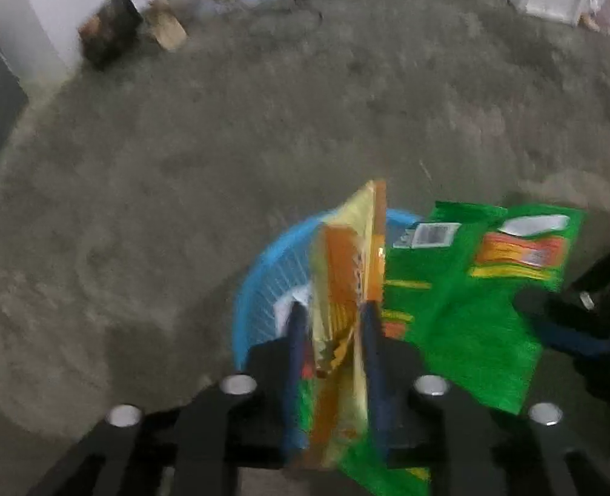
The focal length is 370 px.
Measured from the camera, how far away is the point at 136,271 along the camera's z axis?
0.606 meters

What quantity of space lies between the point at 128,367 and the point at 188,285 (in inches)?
6.81

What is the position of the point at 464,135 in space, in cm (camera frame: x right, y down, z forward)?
(31.4, -22.0, 66.6)

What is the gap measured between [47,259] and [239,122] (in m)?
0.495

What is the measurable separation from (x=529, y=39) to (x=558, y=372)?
89.6 cm

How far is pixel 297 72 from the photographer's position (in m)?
0.782

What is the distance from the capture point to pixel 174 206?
0.655m

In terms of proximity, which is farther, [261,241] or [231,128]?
[231,128]

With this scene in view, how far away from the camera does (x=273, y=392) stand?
81 mm

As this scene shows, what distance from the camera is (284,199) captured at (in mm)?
637

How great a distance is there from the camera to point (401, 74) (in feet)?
2.471

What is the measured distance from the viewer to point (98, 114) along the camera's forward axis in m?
0.803

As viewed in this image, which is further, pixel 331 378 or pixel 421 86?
pixel 421 86

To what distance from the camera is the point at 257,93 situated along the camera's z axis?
764mm

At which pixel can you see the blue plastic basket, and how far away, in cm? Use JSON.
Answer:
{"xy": [249, 297], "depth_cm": 35.4}

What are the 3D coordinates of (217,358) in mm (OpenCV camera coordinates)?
(-131, 165, 533)

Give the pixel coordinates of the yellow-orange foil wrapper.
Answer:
(346, 279)

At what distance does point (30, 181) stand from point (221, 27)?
0.663 metres

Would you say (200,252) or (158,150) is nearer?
(200,252)
